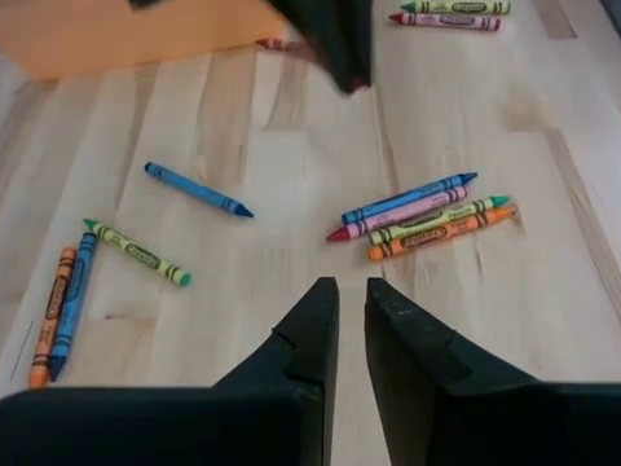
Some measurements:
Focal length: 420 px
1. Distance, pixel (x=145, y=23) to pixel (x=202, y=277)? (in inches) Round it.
Approximately 9 in.
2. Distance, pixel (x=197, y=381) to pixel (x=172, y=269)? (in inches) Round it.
Approximately 3 in.
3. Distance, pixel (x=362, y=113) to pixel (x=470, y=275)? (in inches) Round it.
Approximately 6 in.
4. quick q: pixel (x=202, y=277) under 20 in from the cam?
Yes.
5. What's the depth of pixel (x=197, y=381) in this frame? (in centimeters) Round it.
Approximately 22 cm.
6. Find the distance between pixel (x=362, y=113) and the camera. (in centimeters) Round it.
Approximately 31 cm.
